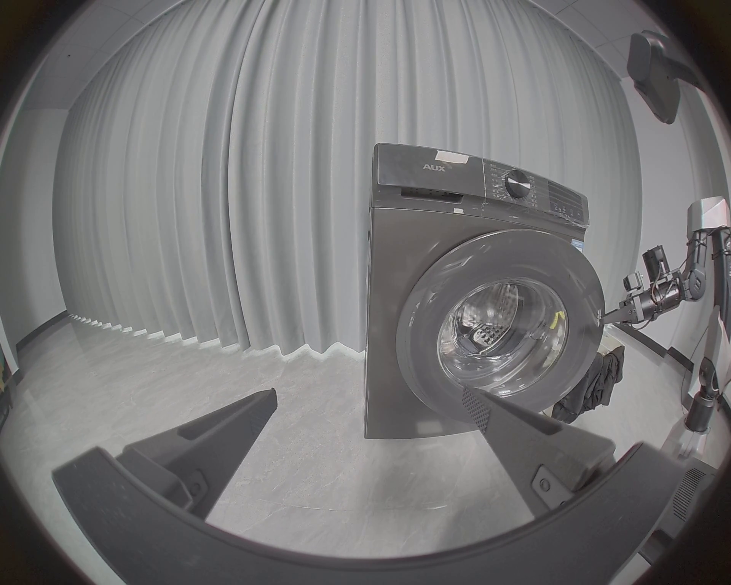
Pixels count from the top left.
How much distance separates the camera from pixel (337, 331) (cm)? A rough figure will do.
=> Pixel (337, 331) lies at roughly 105 cm from the camera.
How much distance separates the camera from pixel (294, 454) (cm)? A rough figure will do.
=> Pixel (294, 454) lies at roughly 52 cm from the camera.
How much distance separates the camera from pixel (320, 465) (cm)? A rough figure will do.
=> Pixel (320, 465) lies at roughly 50 cm from the camera.
How much distance separates the camera from pixel (265, 124) (cm)? A rough figure will do.
=> Pixel (265, 124) lies at roughly 65 cm from the camera.
How much distance separates the camera from pixel (323, 354) (cm)? A rough figure will do.
=> Pixel (323, 354) lies at roughly 106 cm from the camera.
How much distance separates the camera from pixel (199, 319) (cm)? A rough figure will do.
=> Pixel (199, 319) lies at roughly 97 cm from the camera.
